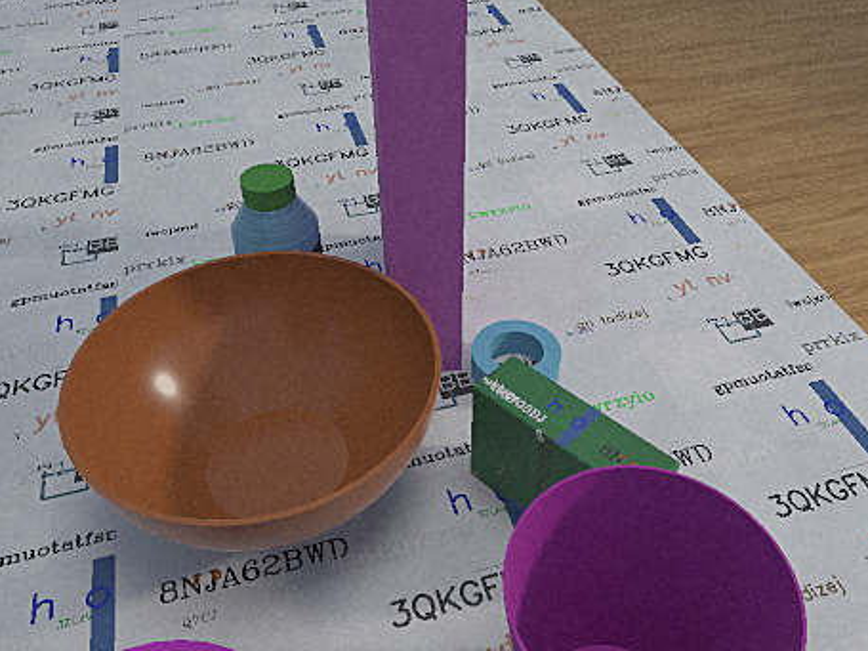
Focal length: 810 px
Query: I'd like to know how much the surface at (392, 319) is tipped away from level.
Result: around 71 deg
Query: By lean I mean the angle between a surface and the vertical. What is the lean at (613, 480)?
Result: around 7 deg
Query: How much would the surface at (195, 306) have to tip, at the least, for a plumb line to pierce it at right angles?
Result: around 71 deg
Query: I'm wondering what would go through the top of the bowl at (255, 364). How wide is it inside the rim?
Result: around 16.9 centimetres
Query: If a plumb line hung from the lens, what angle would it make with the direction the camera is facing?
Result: around 47 deg
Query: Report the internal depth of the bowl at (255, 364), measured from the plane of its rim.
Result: around 7.3 centimetres
